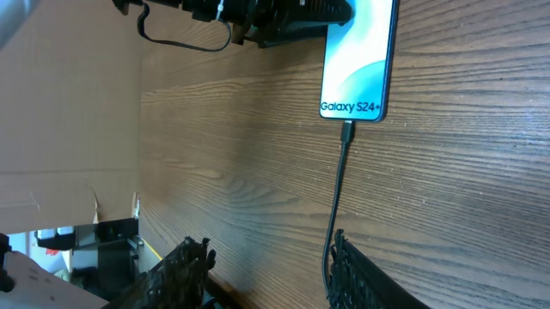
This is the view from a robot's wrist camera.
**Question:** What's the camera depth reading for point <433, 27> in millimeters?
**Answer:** 236 millimetres

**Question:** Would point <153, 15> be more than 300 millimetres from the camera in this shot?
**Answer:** Yes

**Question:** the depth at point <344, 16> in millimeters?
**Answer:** 273 millimetres

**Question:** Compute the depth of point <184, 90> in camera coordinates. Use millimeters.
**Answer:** 598 millimetres

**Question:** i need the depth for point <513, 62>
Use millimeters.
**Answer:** 198 millimetres

